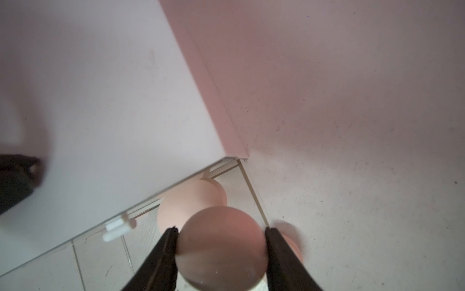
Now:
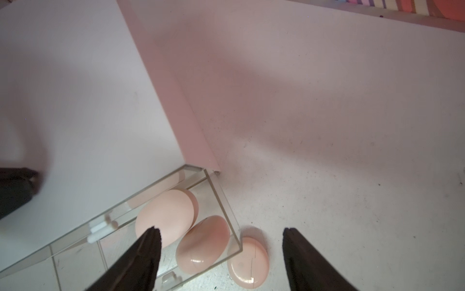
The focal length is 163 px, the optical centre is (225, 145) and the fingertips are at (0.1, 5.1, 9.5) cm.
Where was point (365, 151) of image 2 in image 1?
[439, 140]
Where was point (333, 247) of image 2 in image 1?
[383, 253]
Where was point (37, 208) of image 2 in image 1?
[39, 204]
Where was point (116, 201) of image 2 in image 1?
[134, 201]
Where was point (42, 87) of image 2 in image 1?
[44, 54]
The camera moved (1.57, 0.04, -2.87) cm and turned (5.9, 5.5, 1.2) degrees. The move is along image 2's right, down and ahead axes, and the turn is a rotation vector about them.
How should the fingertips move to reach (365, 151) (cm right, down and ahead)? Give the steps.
In image 1: (439, 140)
Lens distortion: small
With the camera's turn undone = (439, 140) rotated by (-5.9, -5.5, -1.2) degrees = (401, 153)
Disparity in x = 401 - 365 = 36 px
Pixels from centre = 401 - 225 = 176 px
Depth = (focal length · move right - pixels from centre · move ahead) / disparity = (163 · 1.57 - 176 · (-2.87)) / 36 = (255.91 - (-505.12)) / 36 = 761.03 / 36 = 21.1 cm
Right of the camera = (x - centre x) · depth / focal length = (365 - 225) · 21.1 / 163 = 18.1 cm
Down from the camera = (y - centre y) · depth / focal length = (151 - 145) · 21.1 / 163 = 0.8 cm
From the fingertips = (right, down, depth) - fingertips = (18.1, 0.8, 21.1) - (0.1, 5.1, 9.5) = (18.0, -4.3, 11.6) cm
Between the fingers? no
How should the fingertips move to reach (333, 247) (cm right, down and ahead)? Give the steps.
In image 1: (383, 253)
Lens distortion: small
With the camera's turn undone = (383, 253) rotated by (-5.9, -5.5, -1.2) degrees = (367, 265)
Disparity in x = 367 - 333 = 34 px
Pixels from centre = 367 - 225 = 142 px
Depth = (focal length · move right - pixels from centre · move ahead) / disparity = (163 · 1.57 - 142 · (-2.87)) / 34 = (255.91 - (-407.54)) / 34 = 663.45 / 34 = 19.5 cm
Right of the camera ≈ 12.9 cm
Down from the camera ≈ 11.5 cm
From the fingertips = (right, down, depth) - fingertips = (12.9, 11.5, 19.5) - (0.1, 5.1, 9.5) = (12.8, 6.4, 10.0) cm
Between the fingers? no
